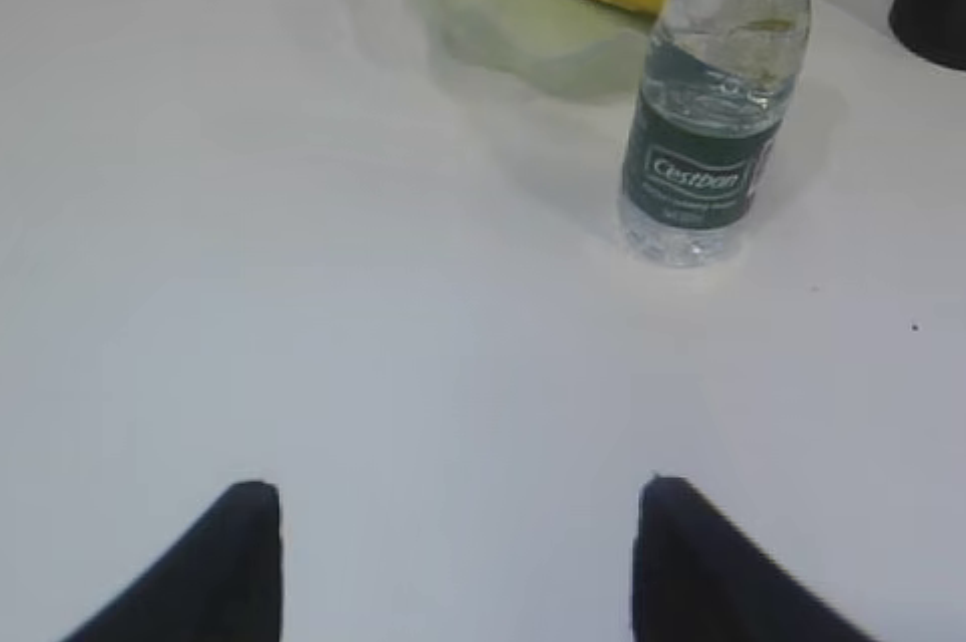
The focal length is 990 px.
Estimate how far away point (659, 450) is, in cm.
40.4
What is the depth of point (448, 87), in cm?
54.8
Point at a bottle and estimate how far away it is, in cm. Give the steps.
Location: (730, 33)
Opposite edges: (651, 32), (794, 79)
Span in pixels = sqrt((794 - 651)**2 + (79 - 32)**2) = 151 px
Actual span ~ 5.9 cm
Distance from the camera = focal length * actual span / span in pixels = 990 * 5.9 / 151 = 38.7 cm
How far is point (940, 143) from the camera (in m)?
0.519
